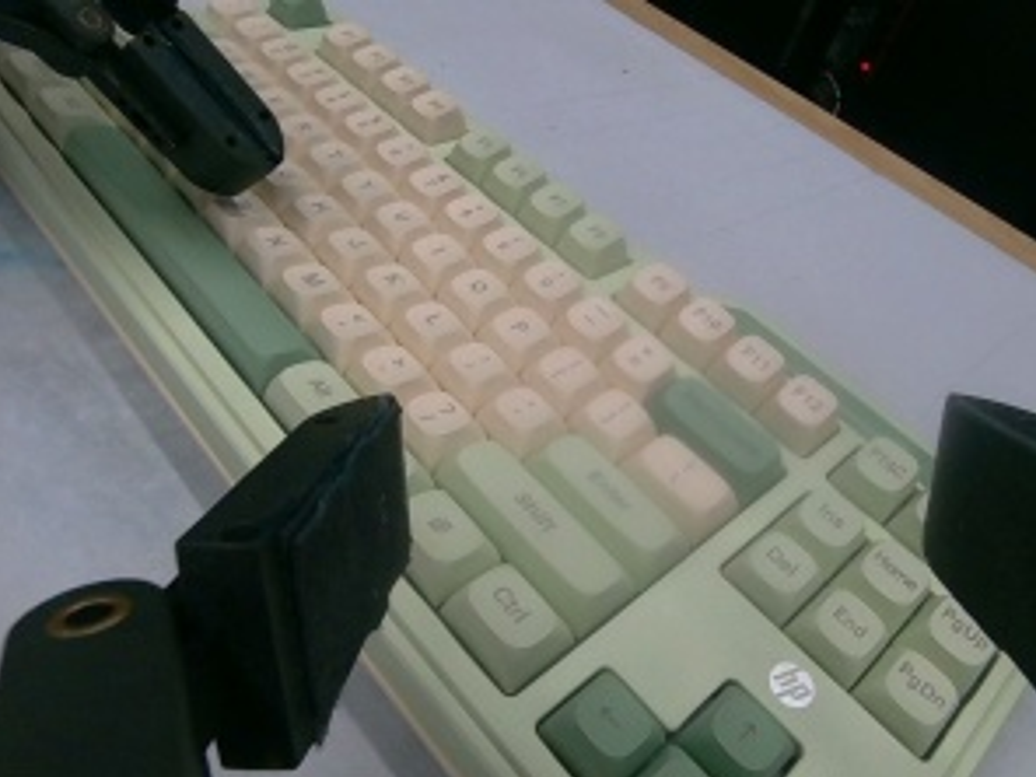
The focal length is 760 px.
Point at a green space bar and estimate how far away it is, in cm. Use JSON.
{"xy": [257, 337], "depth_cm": 18.5}
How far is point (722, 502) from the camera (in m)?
0.183
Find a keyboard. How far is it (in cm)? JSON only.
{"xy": [677, 656], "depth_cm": 16.0}
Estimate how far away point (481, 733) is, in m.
0.143
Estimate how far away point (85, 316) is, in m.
0.211
